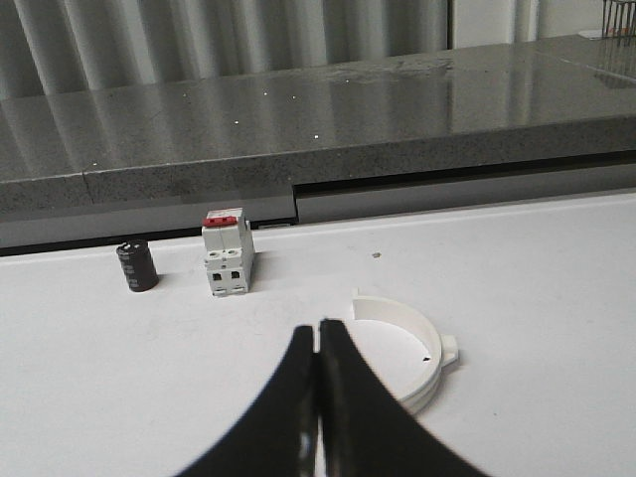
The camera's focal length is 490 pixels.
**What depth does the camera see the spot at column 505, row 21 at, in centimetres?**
104.8 cm

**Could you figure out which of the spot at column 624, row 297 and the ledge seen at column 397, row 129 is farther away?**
The ledge seen at column 397, row 129

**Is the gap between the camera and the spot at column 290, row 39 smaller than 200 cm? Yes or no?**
Yes

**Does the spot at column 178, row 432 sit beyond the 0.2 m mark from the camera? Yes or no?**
Yes

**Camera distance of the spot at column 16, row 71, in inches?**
42.5 in

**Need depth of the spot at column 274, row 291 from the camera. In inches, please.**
18.8 in

